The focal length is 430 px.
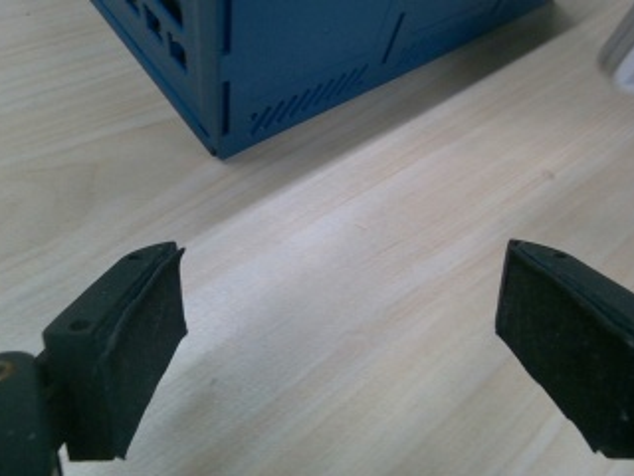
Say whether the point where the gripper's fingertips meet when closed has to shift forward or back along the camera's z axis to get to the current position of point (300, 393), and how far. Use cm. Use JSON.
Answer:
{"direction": "forward", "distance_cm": 2.4}

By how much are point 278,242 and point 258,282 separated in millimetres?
18

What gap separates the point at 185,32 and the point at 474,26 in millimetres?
161

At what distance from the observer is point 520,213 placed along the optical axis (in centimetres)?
19.1

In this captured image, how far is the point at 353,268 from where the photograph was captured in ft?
0.53

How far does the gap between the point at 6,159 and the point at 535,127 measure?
0.776ft

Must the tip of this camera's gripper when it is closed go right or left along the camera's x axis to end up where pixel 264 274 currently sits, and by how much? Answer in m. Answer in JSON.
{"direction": "left", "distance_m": 0.024}

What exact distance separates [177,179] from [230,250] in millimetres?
37

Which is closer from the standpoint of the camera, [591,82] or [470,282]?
[470,282]

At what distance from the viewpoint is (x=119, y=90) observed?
0.18m

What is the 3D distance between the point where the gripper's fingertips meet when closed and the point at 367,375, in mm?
52

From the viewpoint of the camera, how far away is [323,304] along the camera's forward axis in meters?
0.15

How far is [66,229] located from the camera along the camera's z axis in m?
0.15

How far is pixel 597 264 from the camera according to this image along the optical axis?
18.7 centimetres

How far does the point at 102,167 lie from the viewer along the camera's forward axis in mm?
160

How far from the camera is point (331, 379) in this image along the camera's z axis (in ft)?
0.46

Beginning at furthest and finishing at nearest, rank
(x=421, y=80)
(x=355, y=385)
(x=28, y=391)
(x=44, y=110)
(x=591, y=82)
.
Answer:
(x=591, y=82) > (x=421, y=80) > (x=44, y=110) > (x=355, y=385) > (x=28, y=391)

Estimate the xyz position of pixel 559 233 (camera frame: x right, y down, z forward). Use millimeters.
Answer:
(106, -2, 191)

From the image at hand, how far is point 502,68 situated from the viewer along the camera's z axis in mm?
238

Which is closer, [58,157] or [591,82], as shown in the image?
[58,157]

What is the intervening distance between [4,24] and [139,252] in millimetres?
167

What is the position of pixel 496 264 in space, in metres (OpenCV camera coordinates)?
(0.072, 0.011, 0.176)

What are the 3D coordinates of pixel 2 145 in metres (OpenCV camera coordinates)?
(-0.118, -0.035, 0.155)

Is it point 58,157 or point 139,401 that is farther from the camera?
point 58,157

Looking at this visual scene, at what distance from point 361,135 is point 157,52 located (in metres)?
0.09

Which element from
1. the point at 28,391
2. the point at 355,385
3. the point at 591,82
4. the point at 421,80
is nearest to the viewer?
the point at 28,391

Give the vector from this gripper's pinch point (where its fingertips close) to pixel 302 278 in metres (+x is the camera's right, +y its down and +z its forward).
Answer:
(-0.011, 0.008, 0.043)
